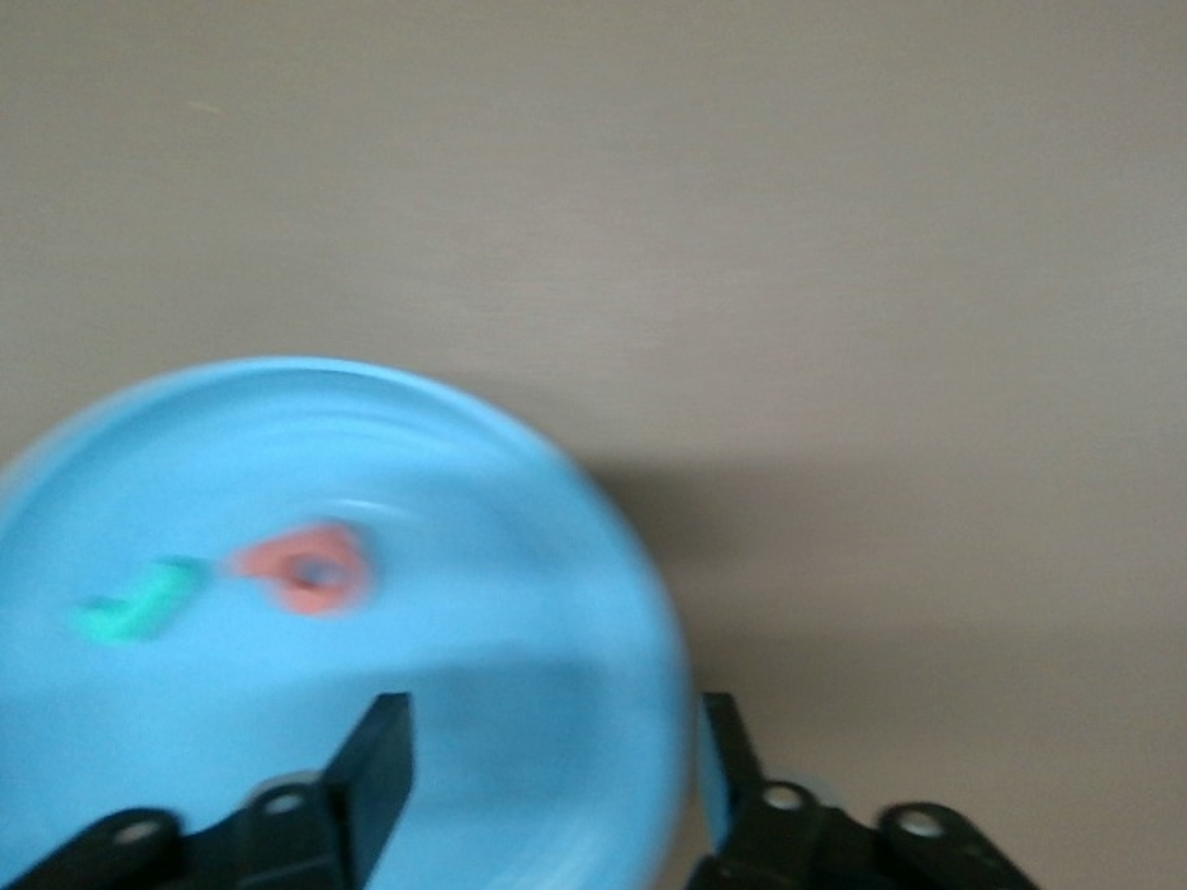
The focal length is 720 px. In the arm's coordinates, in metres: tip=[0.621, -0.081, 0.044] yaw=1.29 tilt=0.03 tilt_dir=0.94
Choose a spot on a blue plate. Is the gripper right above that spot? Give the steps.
Blue plate: pixel (516, 612)
Going straight down, the gripper lands at: (559, 657)
Error right in the image ≈ -0.012 m
Error up in the image ≈ 0.013 m
Image right, in the arm's axes = (cos(yaw), sin(yaw)) = (cos(1.29), sin(1.29)) = (0.277, 0.961)
Image up, in the arm's axes = (-sin(yaw), cos(yaw)) = (-0.961, 0.277)
Move = error right · image right + error up · image up = -0.012 · (0.277, 0.961) + 0.013 · (-0.961, 0.277) = (-0.016, -0.008) m
New position = tip + move = (0.621, -0.081) + (-0.016, -0.008) = (0.605, -0.089) m
Distance to move = √((-0.016)² + (-0.008)²) = 0.018 m
Lined up (within 0.02 m)? 0.018 < 0.02, so yes
